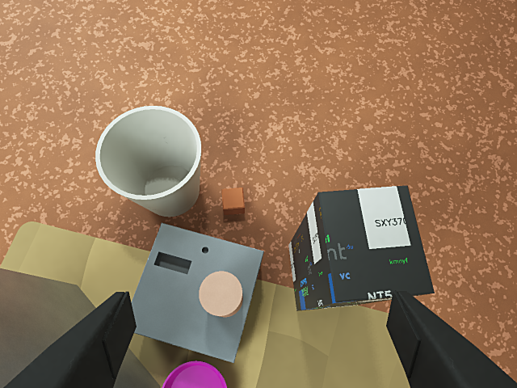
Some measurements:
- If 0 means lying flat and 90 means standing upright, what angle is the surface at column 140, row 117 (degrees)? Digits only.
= 82
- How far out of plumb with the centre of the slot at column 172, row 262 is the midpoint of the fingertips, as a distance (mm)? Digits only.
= 67
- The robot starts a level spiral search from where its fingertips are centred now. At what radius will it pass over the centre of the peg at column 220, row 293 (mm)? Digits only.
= 22
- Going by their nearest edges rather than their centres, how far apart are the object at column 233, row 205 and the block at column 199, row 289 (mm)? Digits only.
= 34
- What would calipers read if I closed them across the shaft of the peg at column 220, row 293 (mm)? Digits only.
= 24
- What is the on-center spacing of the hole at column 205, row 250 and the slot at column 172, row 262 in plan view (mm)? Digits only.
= 24
